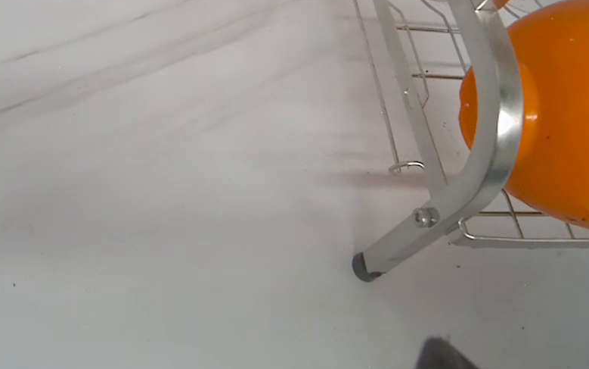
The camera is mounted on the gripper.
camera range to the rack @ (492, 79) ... 230mm.
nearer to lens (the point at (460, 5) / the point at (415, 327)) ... The point at (460, 5).
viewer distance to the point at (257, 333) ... 309mm.
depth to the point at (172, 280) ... 299mm.
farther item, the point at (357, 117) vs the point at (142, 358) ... The point at (357, 117).
